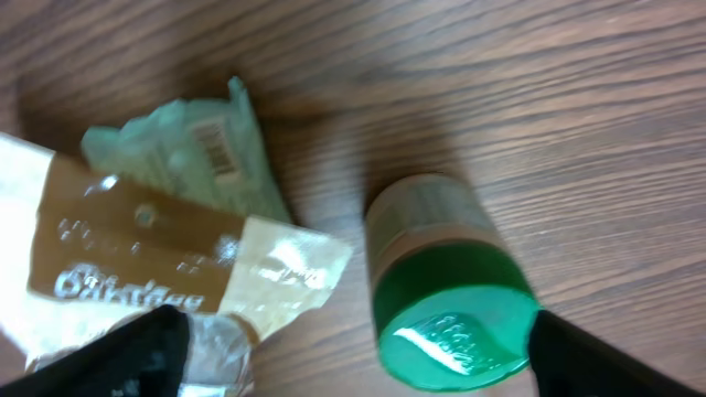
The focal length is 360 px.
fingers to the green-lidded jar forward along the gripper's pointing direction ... 2.6 centimetres.
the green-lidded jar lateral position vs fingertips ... Right: 3.6 centimetres.
